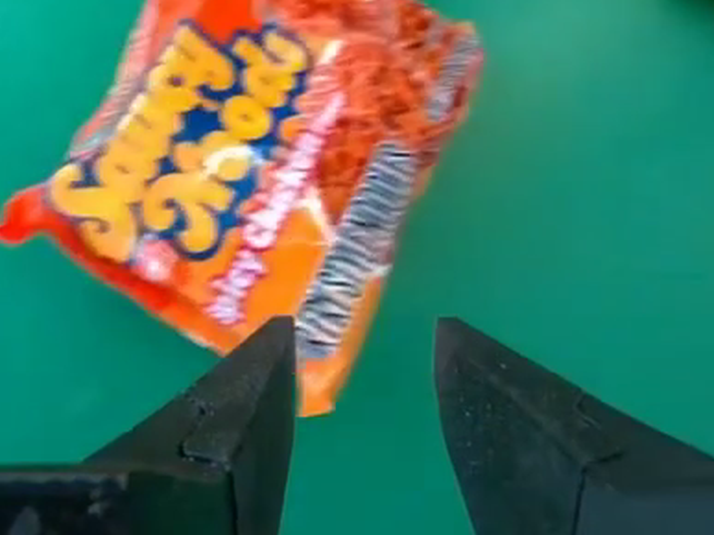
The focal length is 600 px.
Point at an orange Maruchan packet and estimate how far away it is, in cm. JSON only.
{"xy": [235, 185], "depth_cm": 17.2}
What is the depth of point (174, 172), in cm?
17.0
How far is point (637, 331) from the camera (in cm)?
22.0
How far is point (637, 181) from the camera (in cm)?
22.6
